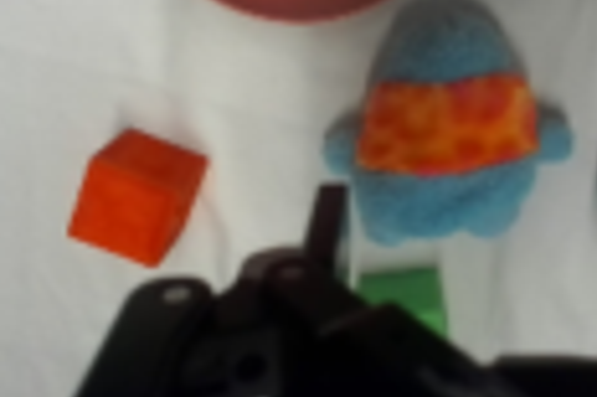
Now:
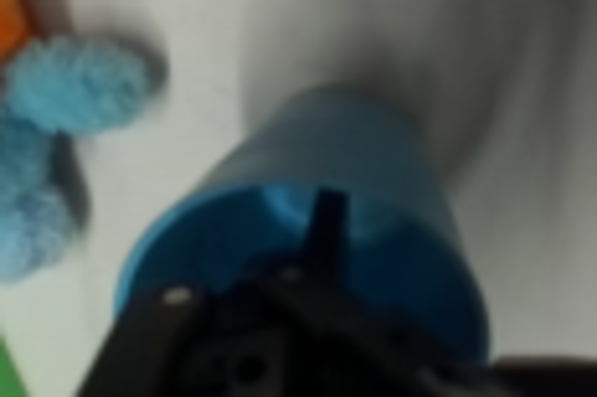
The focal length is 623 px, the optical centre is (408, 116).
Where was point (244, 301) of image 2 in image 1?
on the gripper
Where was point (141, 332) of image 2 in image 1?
on the gripper
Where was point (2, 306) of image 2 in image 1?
[445, 260]
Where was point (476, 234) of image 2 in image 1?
out of view
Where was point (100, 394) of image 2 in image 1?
on the gripper
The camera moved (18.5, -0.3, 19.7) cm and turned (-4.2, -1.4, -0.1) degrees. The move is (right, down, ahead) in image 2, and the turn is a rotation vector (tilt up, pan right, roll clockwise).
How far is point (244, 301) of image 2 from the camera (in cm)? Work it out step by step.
In image 1: it moves with the camera, so can't triangulate
Estimated depth ≈ 10.6 cm
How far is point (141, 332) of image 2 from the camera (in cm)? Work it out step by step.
In image 1: it moves with the camera, so can't triangulate
Estimated depth ≈ 9.2 cm
